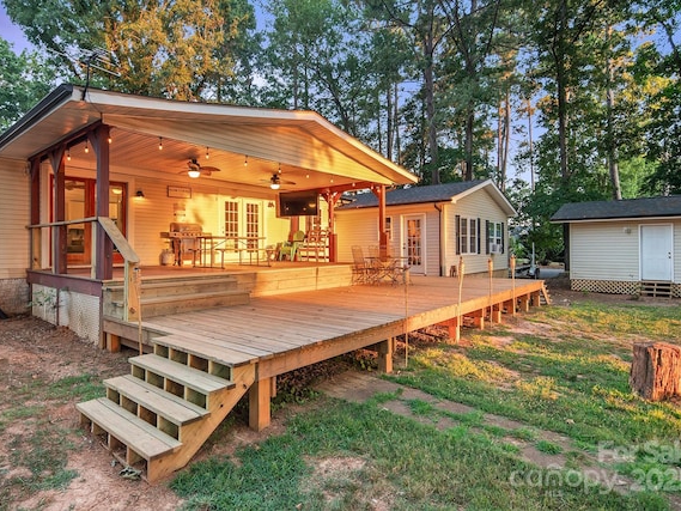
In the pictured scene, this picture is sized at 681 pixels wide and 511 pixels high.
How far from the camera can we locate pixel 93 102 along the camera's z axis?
4408 millimetres

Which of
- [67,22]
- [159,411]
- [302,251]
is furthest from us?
[67,22]

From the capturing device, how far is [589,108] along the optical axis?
18200mm

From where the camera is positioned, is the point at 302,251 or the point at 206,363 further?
the point at 302,251

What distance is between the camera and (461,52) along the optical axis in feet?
67.5

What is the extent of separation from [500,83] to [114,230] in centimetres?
1969

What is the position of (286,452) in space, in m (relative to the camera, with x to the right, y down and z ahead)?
(-0.38, 1.40, 2.72)

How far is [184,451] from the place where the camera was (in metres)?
2.56

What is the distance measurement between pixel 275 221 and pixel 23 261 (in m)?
5.72

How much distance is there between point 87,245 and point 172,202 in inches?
76.7

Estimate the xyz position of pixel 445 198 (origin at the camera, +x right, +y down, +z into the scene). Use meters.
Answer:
(3.23, -1.76, 11.82)

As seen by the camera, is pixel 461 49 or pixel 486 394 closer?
pixel 486 394

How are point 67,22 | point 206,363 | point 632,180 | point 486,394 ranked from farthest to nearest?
point 632,180
point 67,22
point 486,394
point 206,363

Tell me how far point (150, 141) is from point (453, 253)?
31.0 ft

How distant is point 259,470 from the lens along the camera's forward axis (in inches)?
99.3

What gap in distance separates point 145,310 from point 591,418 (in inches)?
188

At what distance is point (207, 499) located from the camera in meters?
2.23

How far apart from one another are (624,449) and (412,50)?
72.4 feet

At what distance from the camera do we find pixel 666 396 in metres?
3.79

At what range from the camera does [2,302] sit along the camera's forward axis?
694 cm

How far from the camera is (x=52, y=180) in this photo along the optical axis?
739 centimetres

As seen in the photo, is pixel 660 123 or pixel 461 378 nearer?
pixel 461 378

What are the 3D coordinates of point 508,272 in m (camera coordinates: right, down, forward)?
(6.97, 0.70, 16.05)
